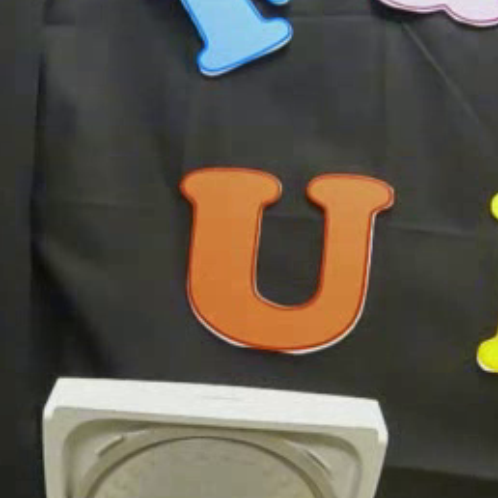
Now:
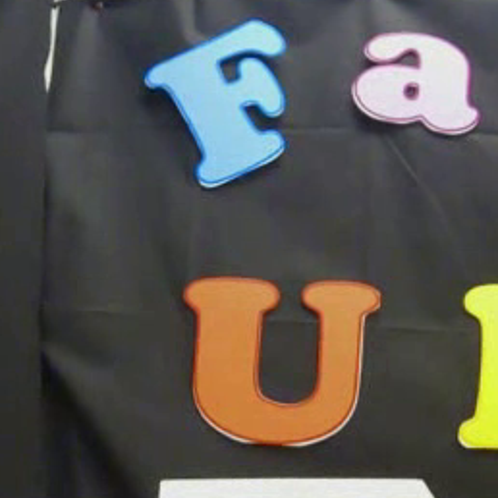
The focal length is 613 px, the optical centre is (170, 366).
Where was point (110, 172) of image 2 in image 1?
[110, 65]
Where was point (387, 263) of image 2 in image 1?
[403, 158]
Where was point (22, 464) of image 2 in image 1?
[10, 367]
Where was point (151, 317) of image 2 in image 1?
[147, 210]
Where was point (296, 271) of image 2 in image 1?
[302, 163]
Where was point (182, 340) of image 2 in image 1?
[177, 234]
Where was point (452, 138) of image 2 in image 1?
[480, 30]
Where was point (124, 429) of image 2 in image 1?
[115, 327]
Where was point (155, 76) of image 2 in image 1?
out of view
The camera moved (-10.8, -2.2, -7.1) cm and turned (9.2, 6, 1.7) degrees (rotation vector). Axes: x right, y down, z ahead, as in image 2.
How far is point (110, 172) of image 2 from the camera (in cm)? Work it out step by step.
Same point in image 1: (110, 65)
Lens distortion: too large to triangulate
Depth by eye ≈ 104.2 cm
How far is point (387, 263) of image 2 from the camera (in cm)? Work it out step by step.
Same point in image 1: (403, 158)
Lens distortion: too large to triangulate
Depth by eye ≈ 91.1 cm
